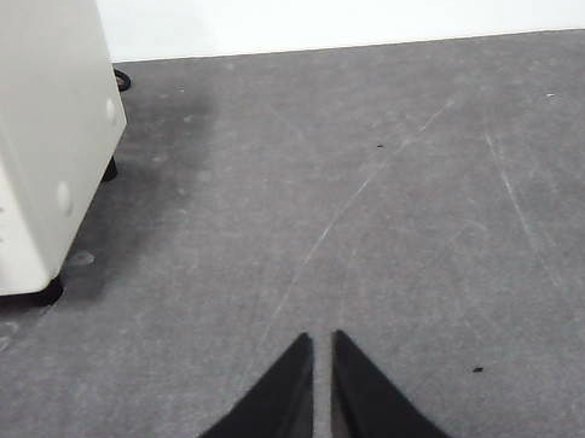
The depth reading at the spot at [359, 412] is 8.5 cm.
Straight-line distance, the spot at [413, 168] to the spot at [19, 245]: 27.8 cm.
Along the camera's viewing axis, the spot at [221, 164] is 44.8 cm out.
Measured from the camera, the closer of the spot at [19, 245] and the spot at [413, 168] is the spot at [19, 245].
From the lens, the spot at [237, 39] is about 68.3 cm away.
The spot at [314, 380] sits 25.7 cm from the camera.
